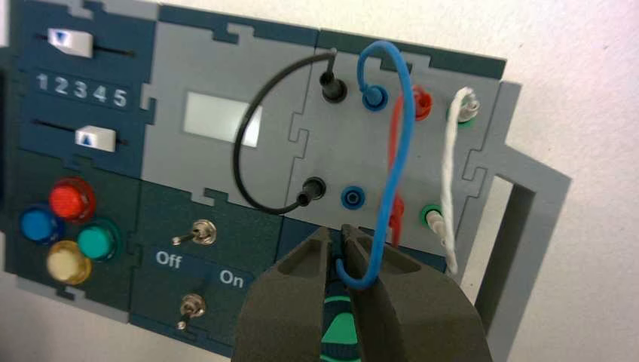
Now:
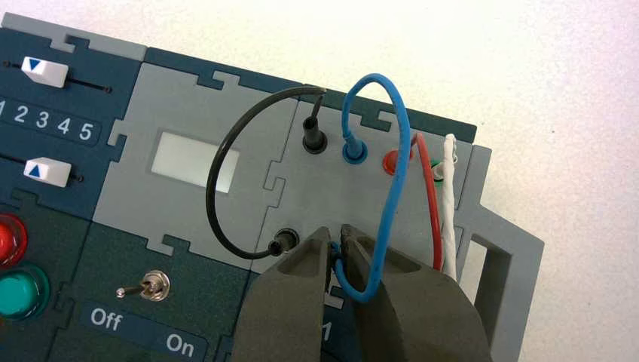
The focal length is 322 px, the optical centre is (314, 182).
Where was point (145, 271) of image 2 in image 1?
[193, 220]
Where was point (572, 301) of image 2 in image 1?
[603, 227]
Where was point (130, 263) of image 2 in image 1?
[180, 214]
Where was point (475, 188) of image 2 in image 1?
[500, 128]
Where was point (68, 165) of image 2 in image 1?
[112, 132]
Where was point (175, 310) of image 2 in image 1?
[224, 251]
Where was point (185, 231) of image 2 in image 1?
[222, 184]
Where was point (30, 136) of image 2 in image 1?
[73, 106]
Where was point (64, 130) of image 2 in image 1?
[100, 98]
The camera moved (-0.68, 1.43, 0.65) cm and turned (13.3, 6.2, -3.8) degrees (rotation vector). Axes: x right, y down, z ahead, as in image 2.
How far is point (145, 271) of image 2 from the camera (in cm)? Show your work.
In image 1: (193, 220)
Lens distortion: small
Corrected for the turn = (193, 220) rotated by (-13.3, -6.2, 3.8) degrees = (138, 293)
Disparity in y = 293 − 271 = 22 px
Pixels from centre = 293 − 182 = 111 px
Depth = (focal length × move down − pixels from centre × move ahead) / disparity = (322 × 1.43 − 111 × 0.65) / 22 = (460.46 − 72.15) / 22 = 388.31 / 22 = 17.7 cm
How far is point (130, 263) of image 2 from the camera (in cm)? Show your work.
In image 1: (180, 214)
Lens distortion: small
Corrected for the turn = (180, 214) rotated by (-13.3, -6.2, 3.8) degrees = (124, 285)
Disparity in y = 285 − 263 = 22 px
Pixels from centre = 285 − 182 = 103 px
Depth = (focal length × move down − pixels from centre × move ahead) / disparity = (322 × 1.43 − 103 × 0.65) / 22 = (460.46 − 66.95) / 22 = 393.51 / 22 = 17.9 cm
